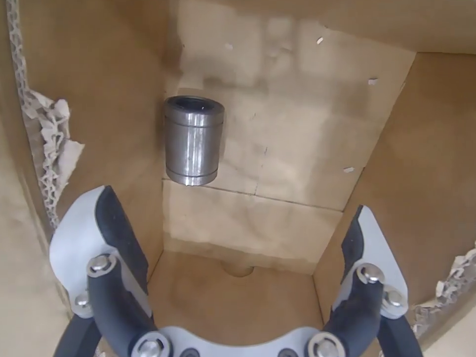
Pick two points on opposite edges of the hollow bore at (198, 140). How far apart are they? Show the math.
Actual size ≈ 5.1 cm
Edges: (164, 140), (223, 140)
Size in pixels = 223 - 164 = 59 px
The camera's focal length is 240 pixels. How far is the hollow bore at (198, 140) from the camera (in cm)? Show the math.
Distance from the camera = focal length · actual size / size in pixels = 240 · 5.1 / 59 = 20.7 cm
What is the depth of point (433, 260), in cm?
14.8
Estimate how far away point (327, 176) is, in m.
0.263
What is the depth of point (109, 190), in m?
0.107
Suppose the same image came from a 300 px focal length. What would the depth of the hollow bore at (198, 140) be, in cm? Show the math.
Distance from the camera = focal length · actual size / size in pixels = 300 · 5.1 / 59 = 25.9 cm
